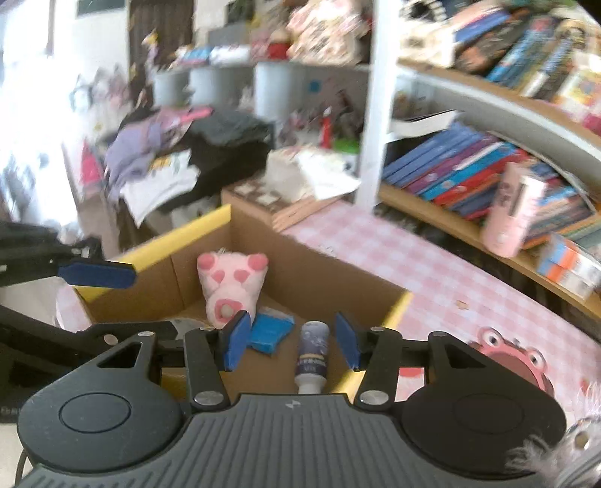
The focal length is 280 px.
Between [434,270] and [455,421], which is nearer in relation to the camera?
[455,421]

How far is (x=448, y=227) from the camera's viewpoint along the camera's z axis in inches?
19.20

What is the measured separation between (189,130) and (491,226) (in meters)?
0.87

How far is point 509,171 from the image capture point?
357 mm

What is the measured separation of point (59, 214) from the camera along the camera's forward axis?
179.6 centimetres

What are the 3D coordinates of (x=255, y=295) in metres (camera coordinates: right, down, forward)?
(-0.040, 0.050, 0.313)

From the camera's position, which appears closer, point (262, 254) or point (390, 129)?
point (262, 254)

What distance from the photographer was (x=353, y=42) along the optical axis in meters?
0.44

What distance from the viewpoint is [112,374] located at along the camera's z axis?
58 mm

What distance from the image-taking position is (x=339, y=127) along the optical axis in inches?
28.56

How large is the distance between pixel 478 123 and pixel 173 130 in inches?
34.39

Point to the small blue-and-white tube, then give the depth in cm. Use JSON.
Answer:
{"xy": [311, 353], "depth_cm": 27.4}

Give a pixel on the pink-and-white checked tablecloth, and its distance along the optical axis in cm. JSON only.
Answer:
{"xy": [394, 255], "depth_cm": 46.6}

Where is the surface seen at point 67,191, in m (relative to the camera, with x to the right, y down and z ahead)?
(-1.933, -0.508, 1.795)

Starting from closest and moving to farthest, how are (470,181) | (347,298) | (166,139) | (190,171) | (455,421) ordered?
(455,421), (347,298), (470,181), (190,171), (166,139)

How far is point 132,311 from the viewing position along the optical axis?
27.4 cm

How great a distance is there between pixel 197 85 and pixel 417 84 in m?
0.80

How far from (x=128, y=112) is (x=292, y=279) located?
8.107 feet

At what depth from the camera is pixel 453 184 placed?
500 mm
